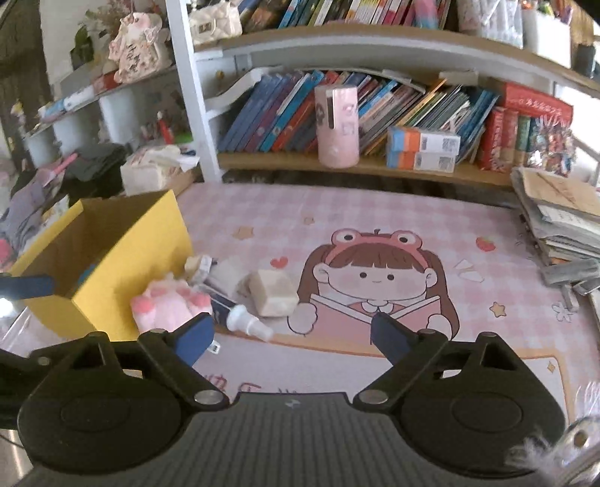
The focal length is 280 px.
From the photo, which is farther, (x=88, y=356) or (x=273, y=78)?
(x=273, y=78)

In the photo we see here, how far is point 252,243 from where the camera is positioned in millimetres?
445

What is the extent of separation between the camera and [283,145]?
633 mm

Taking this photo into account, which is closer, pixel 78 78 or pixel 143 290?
pixel 143 290

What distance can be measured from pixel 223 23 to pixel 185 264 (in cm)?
48.1

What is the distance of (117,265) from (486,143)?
702 mm

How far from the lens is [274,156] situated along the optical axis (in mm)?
633

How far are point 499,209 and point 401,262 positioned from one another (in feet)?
0.97

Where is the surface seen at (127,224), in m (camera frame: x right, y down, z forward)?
(-0.280, -0.043, 0.424)

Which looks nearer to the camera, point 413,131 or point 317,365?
point 317,365

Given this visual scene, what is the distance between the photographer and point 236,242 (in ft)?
1.48

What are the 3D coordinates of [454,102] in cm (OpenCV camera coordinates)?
(34.2, -30.6, 44.8)

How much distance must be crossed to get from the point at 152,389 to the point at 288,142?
641 mm

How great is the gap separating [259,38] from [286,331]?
0.53m

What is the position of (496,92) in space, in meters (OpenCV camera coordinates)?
(0.455, -0.345, 0.414)

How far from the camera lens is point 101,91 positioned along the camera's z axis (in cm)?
63.9

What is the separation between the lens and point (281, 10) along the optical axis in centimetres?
43.3

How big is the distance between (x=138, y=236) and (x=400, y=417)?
336mm

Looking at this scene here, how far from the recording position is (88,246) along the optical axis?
445 millimetres

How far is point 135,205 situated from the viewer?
39.3cm

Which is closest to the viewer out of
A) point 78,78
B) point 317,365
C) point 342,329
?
point 317,365

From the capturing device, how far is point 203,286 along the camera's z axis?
0.34 meters

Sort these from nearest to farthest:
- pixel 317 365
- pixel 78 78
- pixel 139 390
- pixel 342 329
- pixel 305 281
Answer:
1. pixel 139 390
2. pixel 317 365
3. pixel 342 329
4. pixel 305 281
5. pixel 78 78
